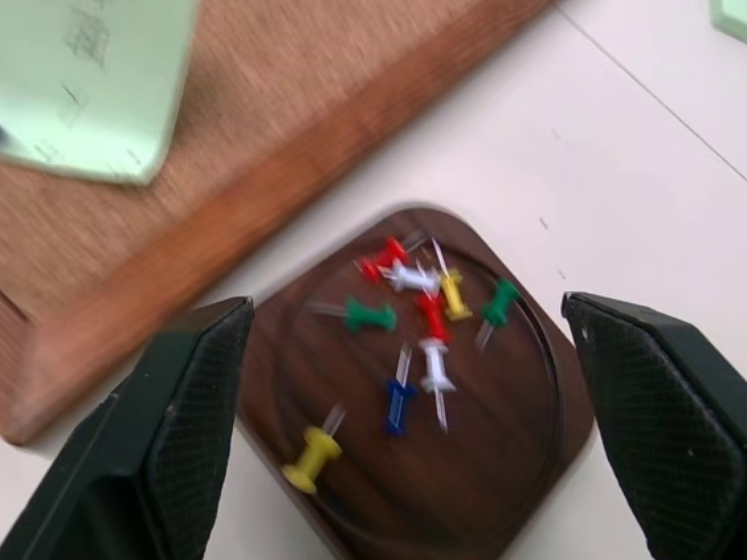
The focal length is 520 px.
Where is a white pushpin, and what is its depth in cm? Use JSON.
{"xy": [436, 383], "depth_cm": 14.5}
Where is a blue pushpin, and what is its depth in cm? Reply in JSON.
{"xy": [400, 393], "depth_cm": 14.1}
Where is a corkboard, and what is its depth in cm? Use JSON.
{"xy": [325, 45], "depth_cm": 17.5}
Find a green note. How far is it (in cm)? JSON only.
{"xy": [74, 60], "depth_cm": 13.5}
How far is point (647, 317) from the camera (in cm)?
8.1
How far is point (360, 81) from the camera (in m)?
0.174
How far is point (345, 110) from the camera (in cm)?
16.7
